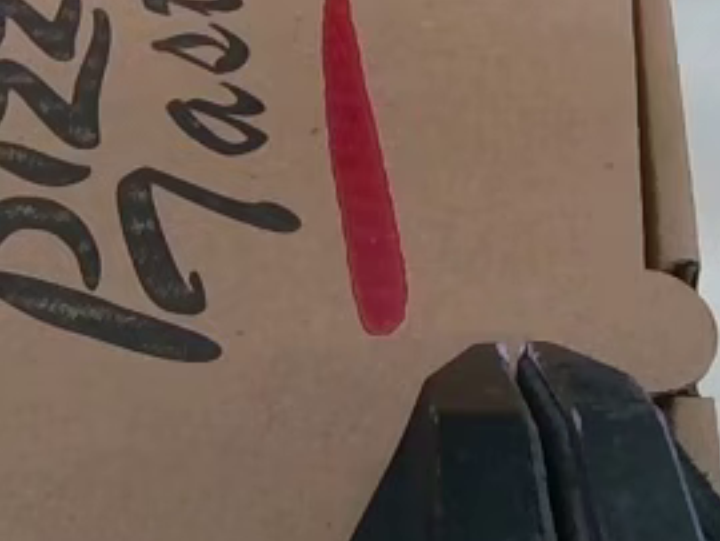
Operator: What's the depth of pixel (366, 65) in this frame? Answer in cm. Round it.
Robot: approximately 13 centimeters
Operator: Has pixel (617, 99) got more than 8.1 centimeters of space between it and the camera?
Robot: yes
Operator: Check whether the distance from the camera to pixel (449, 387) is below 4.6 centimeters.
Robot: no
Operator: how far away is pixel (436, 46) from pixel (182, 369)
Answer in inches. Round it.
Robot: approximately 2 inches
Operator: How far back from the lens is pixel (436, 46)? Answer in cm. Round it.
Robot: approximately 13 centimeters
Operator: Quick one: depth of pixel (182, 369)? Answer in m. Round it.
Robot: approximately 0.10 meters
